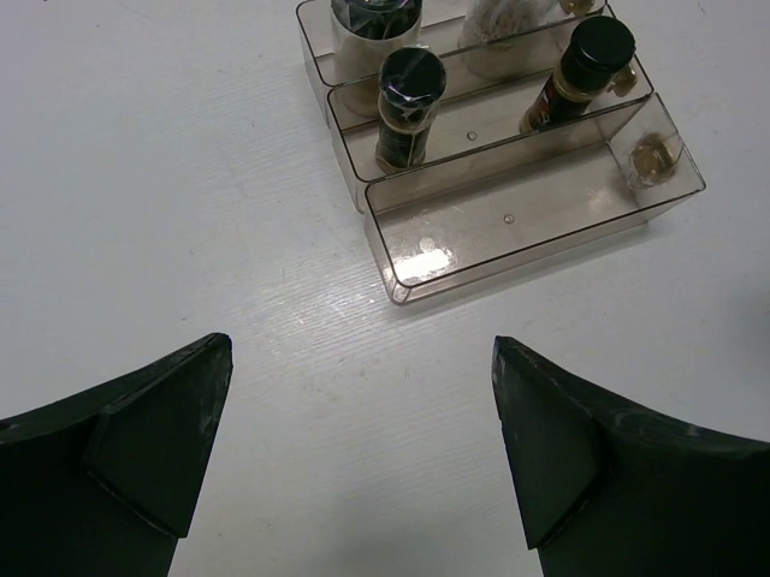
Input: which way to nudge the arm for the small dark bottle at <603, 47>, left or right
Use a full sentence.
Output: With the gripper as reference, the small dark bottle at <603, 47> sits to the right.
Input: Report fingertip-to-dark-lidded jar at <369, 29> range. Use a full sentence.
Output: The gap between the jaw tips and the dark-lidded jar at <369, 29> is about 24.6cm.
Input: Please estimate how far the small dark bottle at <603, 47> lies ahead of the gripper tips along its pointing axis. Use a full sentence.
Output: The small dark bottle at <603, 47> lies ahead of the gripper tips, along the gripper axis, by 22.8cm.
